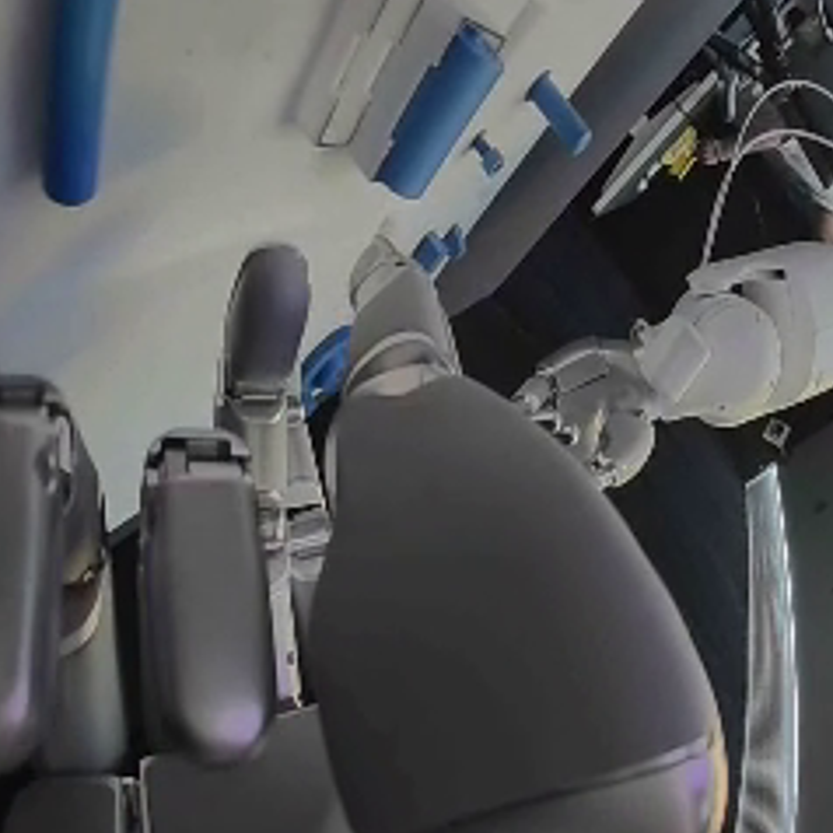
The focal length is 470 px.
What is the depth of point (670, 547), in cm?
157.3
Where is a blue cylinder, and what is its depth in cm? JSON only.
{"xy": [470, 64], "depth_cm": 14.6}
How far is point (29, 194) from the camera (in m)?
0.096
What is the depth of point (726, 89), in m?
1.058
